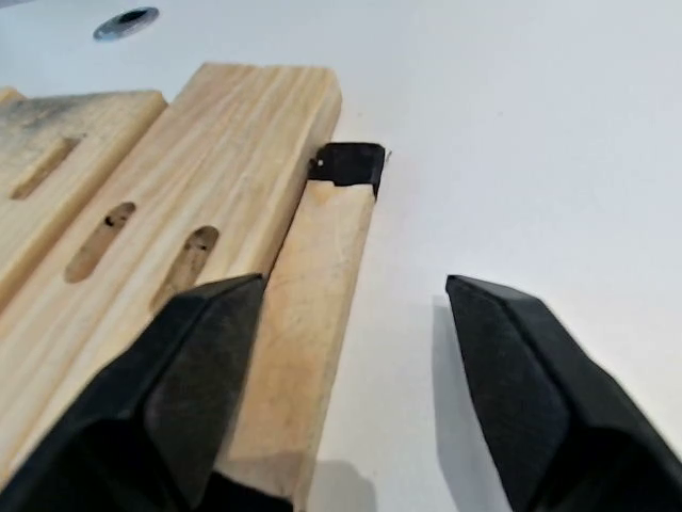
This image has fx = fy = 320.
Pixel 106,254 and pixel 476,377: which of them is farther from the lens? I think pixel 106,254.
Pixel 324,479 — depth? Roughly 8.3 centimetres from the viewpoint.
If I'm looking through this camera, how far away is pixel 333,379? Maybe 9.4 centimetres.
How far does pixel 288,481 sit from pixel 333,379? Roughly 2.8 centimetres.
